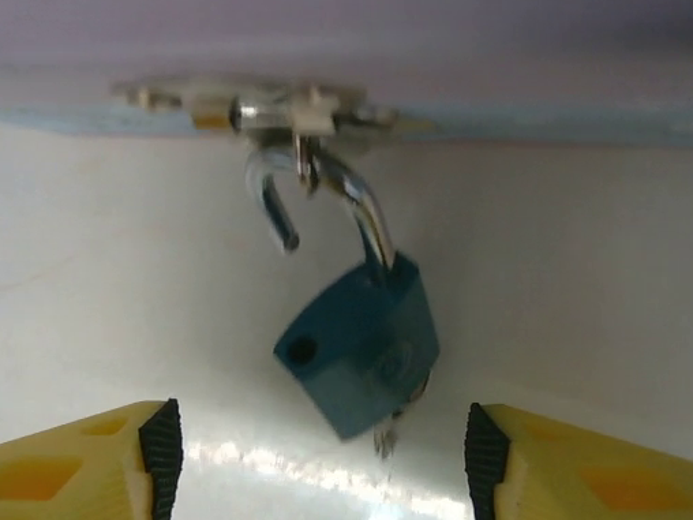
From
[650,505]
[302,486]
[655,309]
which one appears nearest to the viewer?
[650,505]

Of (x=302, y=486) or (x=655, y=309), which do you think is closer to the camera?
(x=655, y=309)

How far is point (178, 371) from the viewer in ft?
0.406

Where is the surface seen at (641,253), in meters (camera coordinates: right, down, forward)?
(0.053, -0.001, 0.098)

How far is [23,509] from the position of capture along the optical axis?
0.059m

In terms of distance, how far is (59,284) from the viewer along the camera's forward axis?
13.0 cm

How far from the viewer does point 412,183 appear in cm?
10.7

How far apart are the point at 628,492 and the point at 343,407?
0.040m

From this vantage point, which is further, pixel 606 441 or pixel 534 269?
pixel 534 269

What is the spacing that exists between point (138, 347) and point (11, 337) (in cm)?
3.9

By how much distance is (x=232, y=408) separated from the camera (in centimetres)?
12.1

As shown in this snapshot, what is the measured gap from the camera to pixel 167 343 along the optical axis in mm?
124

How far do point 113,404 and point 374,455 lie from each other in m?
0.065

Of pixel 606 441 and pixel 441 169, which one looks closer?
pixel 606 441

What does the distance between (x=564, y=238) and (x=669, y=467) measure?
0.042 metres

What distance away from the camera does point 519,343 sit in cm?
10.5

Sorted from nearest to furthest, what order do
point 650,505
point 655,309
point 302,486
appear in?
point 650,505 → point 655,309 → point 302,486

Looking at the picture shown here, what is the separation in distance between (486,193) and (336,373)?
0.047 m

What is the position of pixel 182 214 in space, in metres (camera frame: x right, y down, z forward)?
(-0.037, -0.010, 0.120)

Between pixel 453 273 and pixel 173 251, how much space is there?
0.062 meters

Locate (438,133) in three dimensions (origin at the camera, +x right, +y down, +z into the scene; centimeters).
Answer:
(1.6, -2.2, 9.5)

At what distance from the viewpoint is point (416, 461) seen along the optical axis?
0.112 meters

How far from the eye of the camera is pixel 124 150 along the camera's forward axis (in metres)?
0.122
